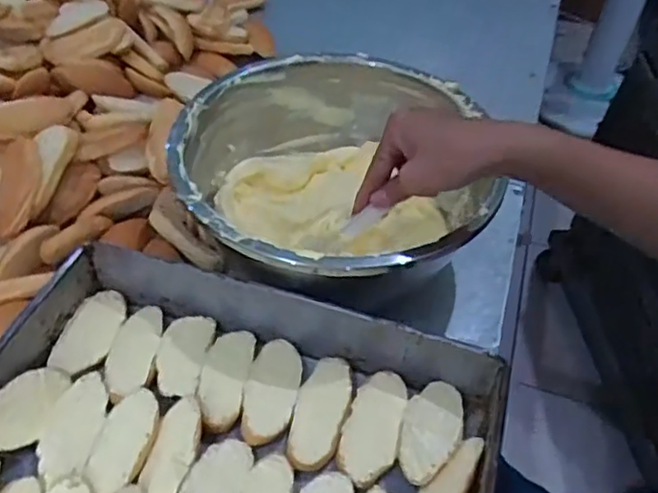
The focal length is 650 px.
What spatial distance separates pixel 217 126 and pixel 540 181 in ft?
1.049

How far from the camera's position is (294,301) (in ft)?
1.675

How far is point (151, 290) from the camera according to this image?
1.825 ft

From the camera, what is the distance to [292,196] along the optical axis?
683 mm

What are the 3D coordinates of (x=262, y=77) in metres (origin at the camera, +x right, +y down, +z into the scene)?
(-0.066, -0.169, 0.644)

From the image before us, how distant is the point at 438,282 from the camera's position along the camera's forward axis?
1.974 feet

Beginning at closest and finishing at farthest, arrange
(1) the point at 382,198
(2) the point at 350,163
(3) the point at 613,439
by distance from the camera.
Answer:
1. (1) the point at 382,198
2. (2) the point at 350,163
3. (3) the point at 613,439

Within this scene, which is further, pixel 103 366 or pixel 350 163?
pixel 350 163

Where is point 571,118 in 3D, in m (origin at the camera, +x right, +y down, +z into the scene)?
(0.678, -0.358, 1.820)

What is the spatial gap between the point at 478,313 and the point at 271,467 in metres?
0.247

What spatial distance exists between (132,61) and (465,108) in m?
0.404

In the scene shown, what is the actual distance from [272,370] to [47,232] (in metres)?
0.237

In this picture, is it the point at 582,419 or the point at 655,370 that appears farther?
the point at 582,419

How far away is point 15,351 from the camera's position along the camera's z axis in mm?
485

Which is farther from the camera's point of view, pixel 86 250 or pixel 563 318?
pixel 563 318

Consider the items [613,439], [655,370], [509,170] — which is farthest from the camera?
[613,439]

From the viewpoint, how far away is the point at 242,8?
0.949 meters

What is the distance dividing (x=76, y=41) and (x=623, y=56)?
1.797 metres

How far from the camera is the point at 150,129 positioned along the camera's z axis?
2.119 feet

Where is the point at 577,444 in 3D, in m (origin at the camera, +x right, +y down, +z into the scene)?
(0.454, 0.362, 1.186)

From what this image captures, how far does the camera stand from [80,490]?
440mm

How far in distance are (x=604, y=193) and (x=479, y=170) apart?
0.274 ft

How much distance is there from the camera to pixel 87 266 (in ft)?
1.808
